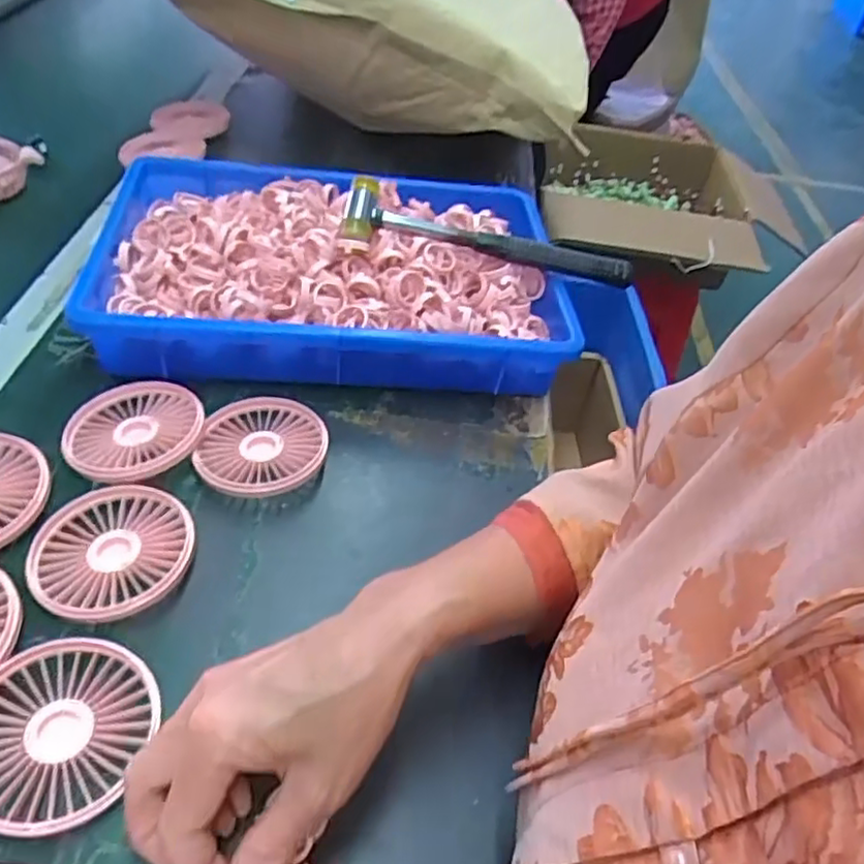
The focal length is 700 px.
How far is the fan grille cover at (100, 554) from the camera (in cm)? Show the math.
Edge pixels: (26, 554), (192, 553)
True span ≈ 9.6 cm
Apparent span = √((192 - 26)² + (554 - 553)²) = 166 px
Distance from the camera = focal length · true span / apparent span = 700 · 9.6 / 166 = 40.5 cm
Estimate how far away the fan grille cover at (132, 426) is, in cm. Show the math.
Edge pixels: (66, 463), (201, 401)
True span ≈ 9.9 cm
Apparent span = √((201 - 66)² + (463 - 401)²) = 149 px
Distance from the camera = focal length · true span / apparent span = 700 · 9.9 / 149 = 46.5 cm
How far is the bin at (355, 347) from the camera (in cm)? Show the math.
Edge pixels: (68, 298), (583, 334)
True span ≈ 43.5 cm
Apparent span = √((583 - 68)² + (334 - 298)²) = 516 px
Distance from the camera = focal length · true span / apparent span = 700 · 43.5 / 516 = 59.0 cm
